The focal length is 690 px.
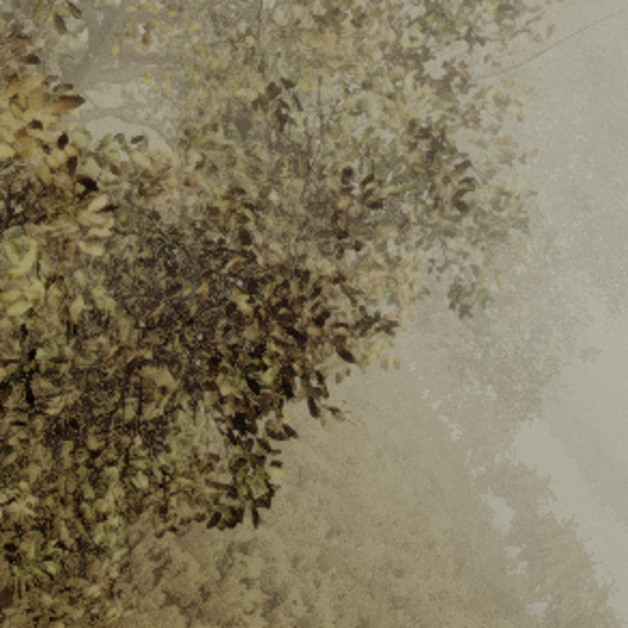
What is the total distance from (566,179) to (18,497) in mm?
21024

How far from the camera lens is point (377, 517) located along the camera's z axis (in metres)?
14.6

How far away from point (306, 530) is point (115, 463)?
27.1 feet

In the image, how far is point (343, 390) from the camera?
1761 cm

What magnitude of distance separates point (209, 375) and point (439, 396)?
20610 mm

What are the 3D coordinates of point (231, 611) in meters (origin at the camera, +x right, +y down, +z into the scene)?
(-1.10, 4.00, 9.84)

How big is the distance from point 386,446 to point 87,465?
13798 millimetres

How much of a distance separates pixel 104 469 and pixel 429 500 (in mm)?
13752

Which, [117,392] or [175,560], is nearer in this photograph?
[117,392]

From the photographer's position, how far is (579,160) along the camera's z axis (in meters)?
21.3

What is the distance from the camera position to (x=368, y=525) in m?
14.2

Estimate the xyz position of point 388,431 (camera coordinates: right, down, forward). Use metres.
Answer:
(2.06, 3.08, 18.89)

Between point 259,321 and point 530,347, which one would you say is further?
point 530,347

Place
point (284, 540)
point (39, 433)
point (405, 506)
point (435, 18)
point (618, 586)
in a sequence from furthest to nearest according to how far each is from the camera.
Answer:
point (618, 586), point (405, 506), point (284, 540), point (39, 433), point (435, 18)

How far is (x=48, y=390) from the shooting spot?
244 inches

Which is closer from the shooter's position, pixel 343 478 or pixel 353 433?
pixel 343 478

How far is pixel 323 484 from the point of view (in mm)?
14505

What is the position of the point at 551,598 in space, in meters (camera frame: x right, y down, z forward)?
(7.15, 8.39, 21.17)

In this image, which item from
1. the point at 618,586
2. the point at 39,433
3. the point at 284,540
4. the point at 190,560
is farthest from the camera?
the point at 618,586
